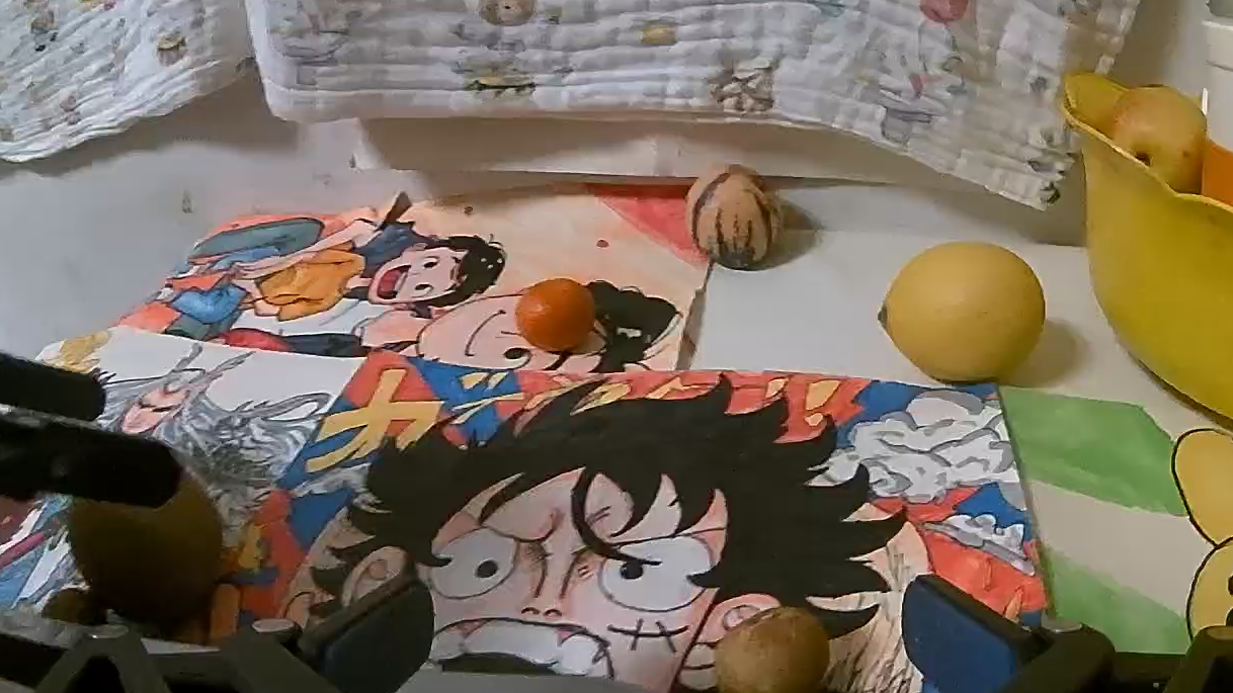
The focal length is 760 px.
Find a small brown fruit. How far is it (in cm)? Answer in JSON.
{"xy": [771, 659], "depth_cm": 17.2}
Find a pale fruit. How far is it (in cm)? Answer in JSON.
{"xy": [1154, 138], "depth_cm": 25.4}
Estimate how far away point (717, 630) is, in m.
0.203
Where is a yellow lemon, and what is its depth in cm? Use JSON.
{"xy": [963, 309], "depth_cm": 26.1}
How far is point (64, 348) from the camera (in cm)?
34.9
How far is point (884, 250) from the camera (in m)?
0.381
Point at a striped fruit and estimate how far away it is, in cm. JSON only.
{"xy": [734, 212], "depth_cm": 36.0}
